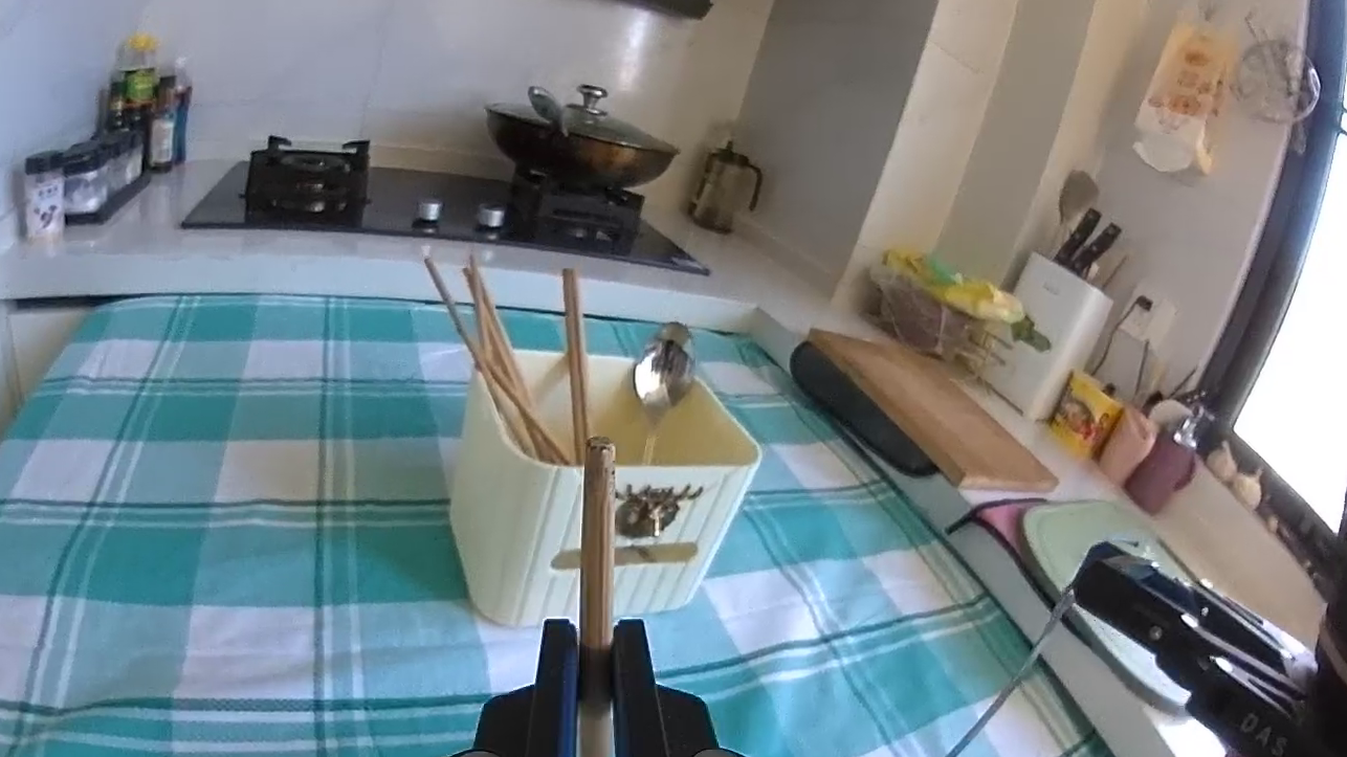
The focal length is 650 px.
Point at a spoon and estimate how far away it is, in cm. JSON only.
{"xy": [665, 370], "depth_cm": 44.2}
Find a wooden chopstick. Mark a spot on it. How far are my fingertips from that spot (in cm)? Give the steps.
Where the fingertips would meet: pixel (586, 643), depth ≈ 13.1 cm
Wooden chopstick: pixel (572, 281), depth ≈ 43.1 cm
Ahead = object depth - fingertip depth = 43.1 - 13.1 = 30.0 cm
Right of the fingertips ≈ -1.0 cm
Down from the fingertips ≈ -16.8 cm
Total distance = √(ahead² + right² + down²) = √(30.0² + (-1.0)² + (-16.8)²) = 34.4 cm
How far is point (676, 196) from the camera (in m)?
1.331
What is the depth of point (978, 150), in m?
0.882
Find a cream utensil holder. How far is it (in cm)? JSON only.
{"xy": [514, 507], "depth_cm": 33.7}
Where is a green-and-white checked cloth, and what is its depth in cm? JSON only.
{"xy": [194, 606], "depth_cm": 32.7}
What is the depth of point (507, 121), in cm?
85.7
